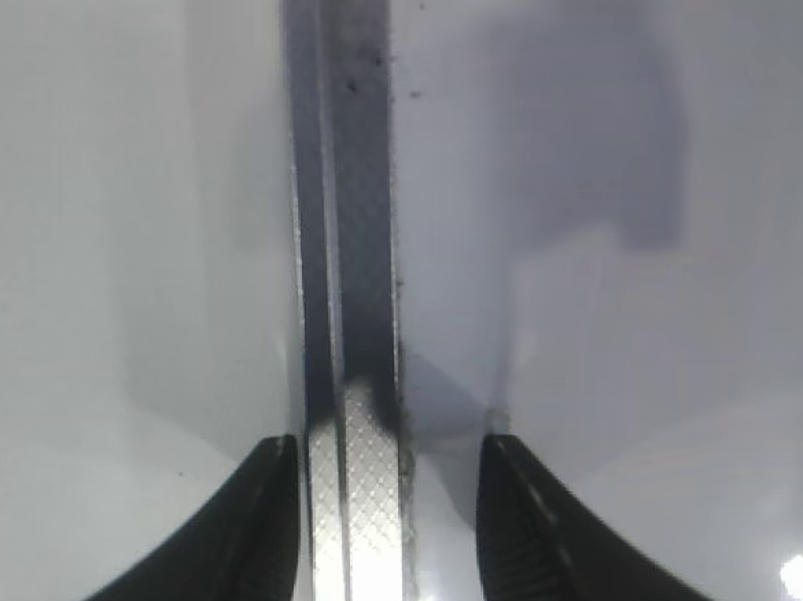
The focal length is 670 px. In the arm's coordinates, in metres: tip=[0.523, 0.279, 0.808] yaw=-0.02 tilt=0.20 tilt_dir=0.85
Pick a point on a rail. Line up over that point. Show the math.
Rail: pixel (354, 549)
Going straight down, the gripper lands at: (389, 484)
Offset right in the image: about -0.007 m
Offset up in the image: about -0.011 m
Image right, in the arm's axes = (cos(yaw), sin(yaw)) = (cos(-0.02), sin(-0.02)) = (1.000, -0.020)
Image up, in the arm's axes = (-sin(yaw), cos(yaw)) = (0.020, 1.000)
Move = offset right * image right + offset up * image up = -0.007 * (1.000, -0.020) + (-0.011) * (0.020, 1.000) = (-0.007, -0.011) m
New position = tip + move = (0.523, 0.279) + (-0.007, -0.011) = (0.516, 0.268) m
Distance to move = sqrt((-0.007)^2 + (-0.011)^2) = 0.013 m
Lined up before moving (within 0.02 m)? 0.013 < 0.02, so yes
